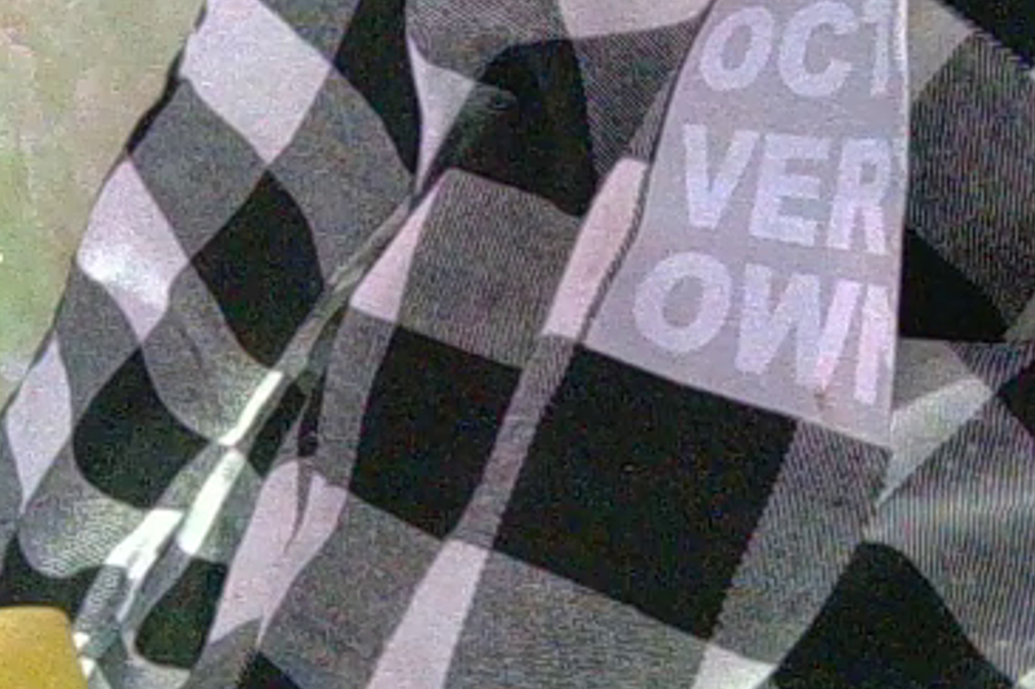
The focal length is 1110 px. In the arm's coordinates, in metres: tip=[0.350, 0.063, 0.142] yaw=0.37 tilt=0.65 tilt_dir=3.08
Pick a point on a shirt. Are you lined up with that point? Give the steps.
Shirt: pixel (619, 497)
Where the gripper would land if lowered vertically: (982, 339)
Error right in the picture: about -0.039 m
Error up in the picture: about -0.018 m
Picture right, in the arm's axes = (cos(yaw), sin(yaw)) = (cos(0.37), sin(0.37)) = (0.932, 0.362)
Picture up, in the arm's axes = (-sin(yaw), cos(yaw)) = (-0.362, 0.932)
Move = error right * picture right + error up * picture up = -0.039 * (0.932, 0.362) + (-0.018) * (-0.362, 0.932) = (-0.030, -0.031) m
New position = tip + move = (0.350, 0.063) + (-0.030, -0.031) = (0.320, 0.032) m
Length of the move = sqrt((-0.030)^2 + (-0.031)^2) = 0.043 m
Lined up (within 0.02 m)? 0.043 >= 0.02, so no
